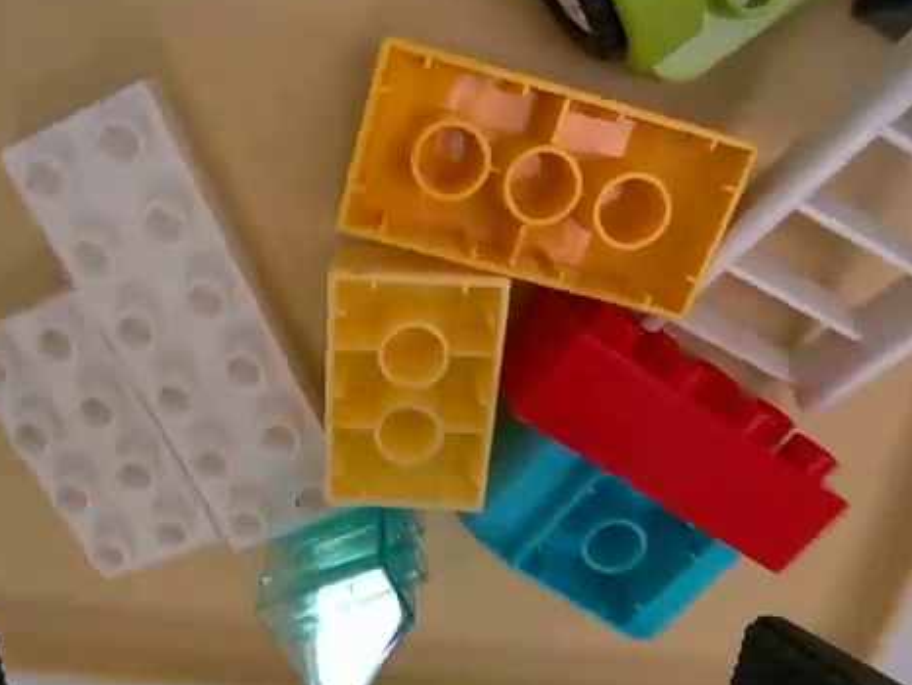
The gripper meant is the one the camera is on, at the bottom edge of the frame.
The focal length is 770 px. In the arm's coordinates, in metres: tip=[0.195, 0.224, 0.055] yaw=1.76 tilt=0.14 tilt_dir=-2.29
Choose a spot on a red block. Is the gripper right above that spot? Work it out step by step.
Red block: at (613, 390)
Where the gripper would land: (396, 451)
Error right in the image ≈ 0.040 m
Error up in the image ≈ 0.016 m
Image right, in the arm's axes = (cos(yaw), sin(yaw)) = (cos(1.76), sin(1.76)) = (-0.188, 0.982)
Image up, in the arm's axes = (-sin(yaw), cos(yaw)) = (-0.982, -0.188)
Move = error right × image right + error up × image up = 0.040 × (-0.188, 0.982) + 0.016 × (-0.982, -0.188) = (-0.023, 0.036) m
New position = tip + move = (0.195, 0.224) + (-0.023, 0.036) = (0.172, 0.260) m
Distance to move = √((-0.023)² + 0.036²) = 0.043 m
Lined up (within 0.02 m)? 0.043 ≥ 0.02, so no
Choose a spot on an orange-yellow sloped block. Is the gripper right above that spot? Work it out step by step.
Orange-yellow sloped block: at (488, 167)
Where the gripper would land: (396, 451)
Error right in the image ≈ 0.016 m
Error up in the image ≈ 0.055 m
Image right, in the arm's axes = (cos(yaw), sin(yaw)) = (cos(1.76), sin(1.76)) = (-0.188, 0.982)
Image up, in the arm's axes = (-sin(yaw), cos(yaw)) = (-0.982, -0.188)
Move = error right × image right + error up × image up = 0.016 × (-0.188, 0.982) + 0.055 × (-0.982, -0.188) = (-0.057, 0.005) m
New position = tip + move = (0.195, 0.224) + (-0.057, 0.005) = (0.138, 0.229) m
Distance to move = √((-0.057)² + 0.005²) = 0.057 m
Lined up (within 0.02 m)? 0.057 ≥ 0.02, so no
